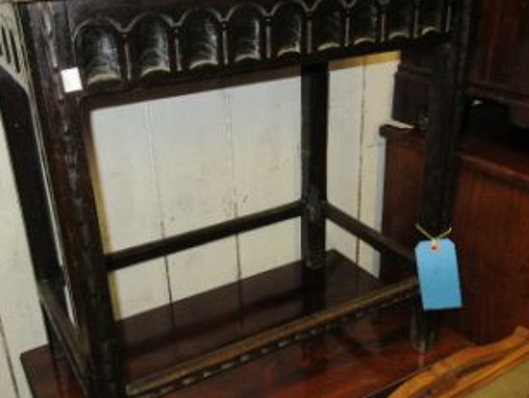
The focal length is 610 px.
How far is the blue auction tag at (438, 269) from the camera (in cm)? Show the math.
Opposite edges: (434, 238), (442, 310)
Physical span ≈ 12.6 cm
Span in pixels = √((442 - 434)² + (310 - 238)²) = 72 px
Distance from the camera = focal length × physical span / span in pixels = 610 × 12.6 / 72 = 106.8 cm
